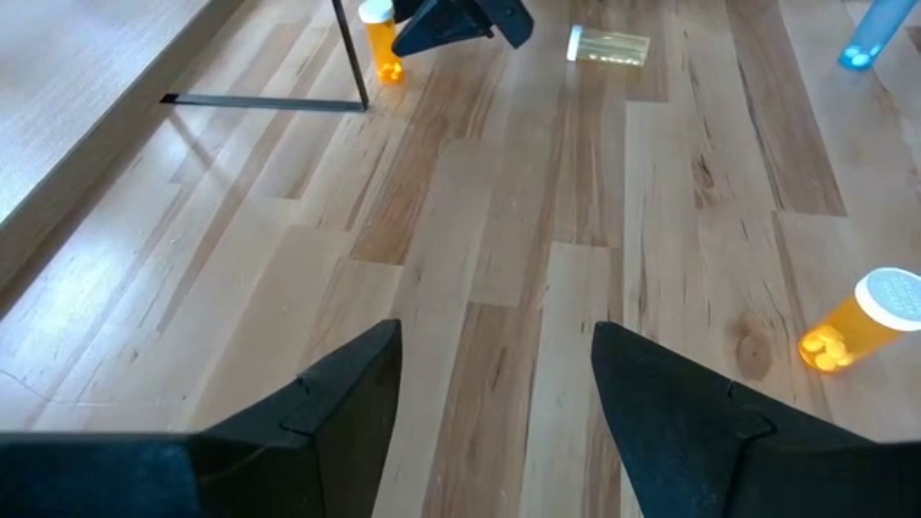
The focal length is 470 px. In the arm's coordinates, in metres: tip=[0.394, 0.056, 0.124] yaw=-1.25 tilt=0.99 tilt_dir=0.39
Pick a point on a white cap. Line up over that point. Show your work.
White cap: pixel (887, 292)
Going straight down, the gripper lands at: (515, 476)
Gap right in the image ≈ 0.156 m
Gap up in the image ≈ 0.053 m
Image right, in the arm's axes = (cos(yaw), sin(yaw)) = (cos(-1.25), sin(-1.25)) = (0.315, -0.949)
Image up, in the arm's axes = (-sin(yaw), cos(yaw)) = (0.949, 0.315)
Move = gap right * image right + gap up * image up = 0.156 * (0.315, -0.949) + 0.053 * (0.949, 0.315) = (0.099, -0.131) m
New position = tip + move = (0.394, 0.056) + (0.099, -0.131) = (0.493, -0.075) m
Length of the move = sqrt(0.099^2 + (-0.131)^2) = 0.164 m
Lined up already (within 0.02 m)? 0.164 >= 0.02, so no
